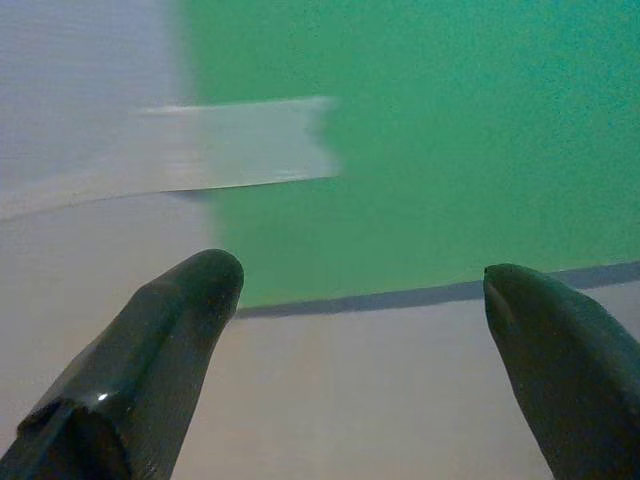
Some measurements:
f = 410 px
What depth does the camera see the spot at pixel (x=290, y=193) at?
approximately 22.7 cm
Straight-line distance, the spot at pixel (x=261, y=185) to the spot at pixel (x=582, y=246)?
approximately 23.3 cm
Of the spot at pixel (x=259, y=221) and the spot at pixel (x=582, y=246), which is a longer way from the camera?
the spot at pixel (x=582, y=246)
What's the distance to the spot at pixel (x=534, y=393) from the camera position?
approximately 7.9 cm
At what distance from the camera does the spot at pixel (x=562, y=323) appear?
approximately 7.1 cm
Checking: how far is the spot at pixel (x=261, y=185) from my camera right now?
approximately 22.1 cm
Compute the depth of the spot at pixel (x=563, y=234) in camera coordinates.
approximately 28.0 cm
